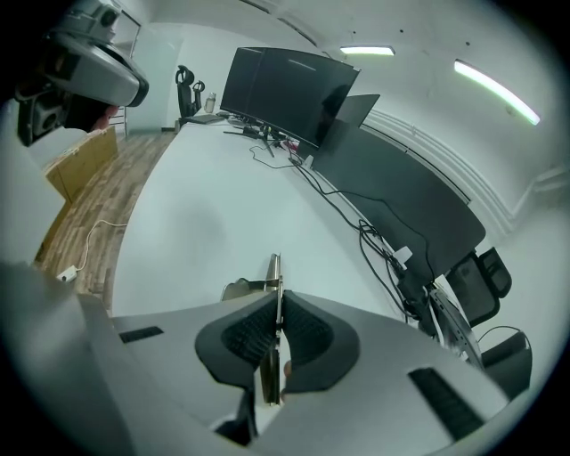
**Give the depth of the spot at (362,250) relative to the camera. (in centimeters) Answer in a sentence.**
In camera coordinates, the spot at (362,250) has a depth of 29.7 centimetres.

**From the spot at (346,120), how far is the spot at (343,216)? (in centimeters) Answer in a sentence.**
A string stretched from the spot at (346,120) to the spot at (343,216) would measure 47.8 centimetres.

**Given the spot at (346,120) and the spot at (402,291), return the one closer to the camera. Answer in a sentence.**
Measured from the camera, the closer of the spot at (346,120) and the spot at (402,291) is the spot at (402,291).

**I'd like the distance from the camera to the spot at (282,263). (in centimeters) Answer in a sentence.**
Along the camera's viewing axis, the spot at (282,263) is 20.1 centimetres out.

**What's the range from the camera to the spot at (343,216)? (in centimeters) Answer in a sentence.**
Measured from the camera, the spot at (343,216) is 38.3 centimetres away.

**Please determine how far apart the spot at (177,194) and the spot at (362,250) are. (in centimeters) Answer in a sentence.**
A string stretched from the spot at (177,194) to the spot at (362,250) would measure 41.8 centimetres.

